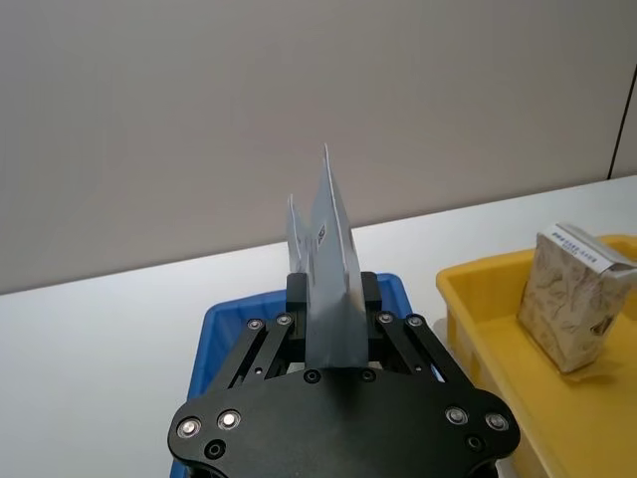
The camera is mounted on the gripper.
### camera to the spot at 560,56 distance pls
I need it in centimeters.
45.8

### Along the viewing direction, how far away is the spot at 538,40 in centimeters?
44.2

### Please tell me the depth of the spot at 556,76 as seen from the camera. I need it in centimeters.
47.3

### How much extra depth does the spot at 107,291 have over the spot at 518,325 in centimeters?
12.7

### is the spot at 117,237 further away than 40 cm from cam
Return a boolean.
True

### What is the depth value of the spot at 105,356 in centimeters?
42.8

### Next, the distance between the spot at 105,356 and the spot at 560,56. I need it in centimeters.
62.7

